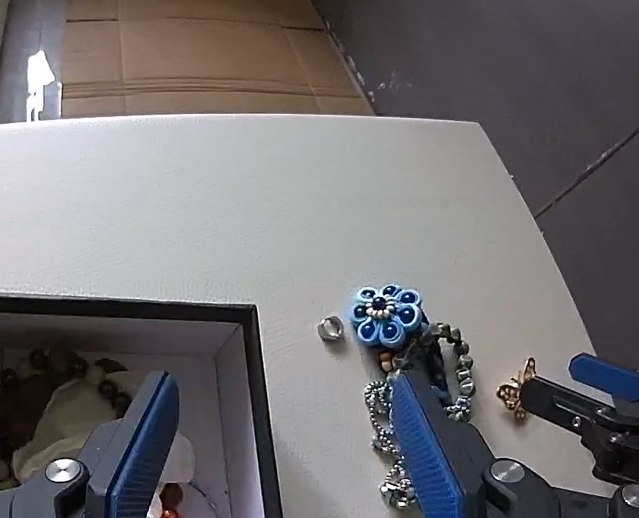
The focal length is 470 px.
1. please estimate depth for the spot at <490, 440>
239 millimetres
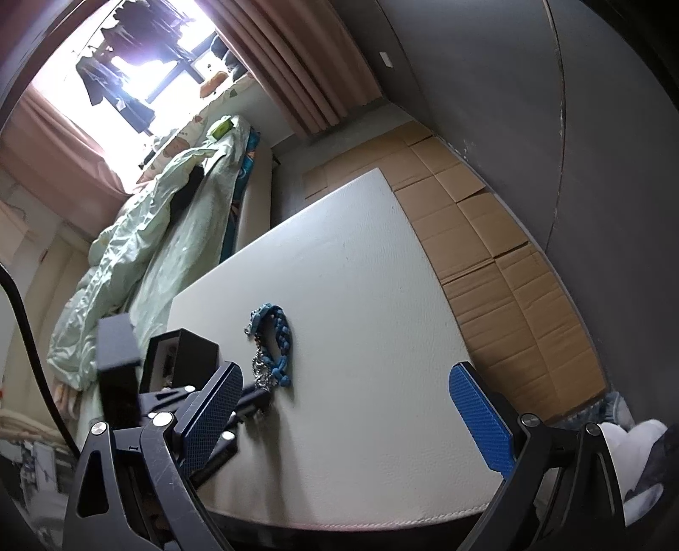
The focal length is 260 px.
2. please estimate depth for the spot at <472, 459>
125 millimetres
